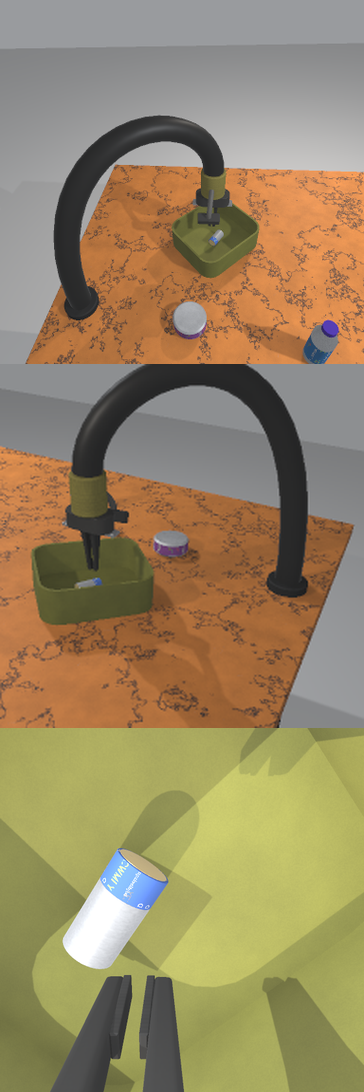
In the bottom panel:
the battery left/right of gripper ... Left.
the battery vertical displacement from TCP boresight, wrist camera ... 1 centimetre up.
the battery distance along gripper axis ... 4 centimetres.
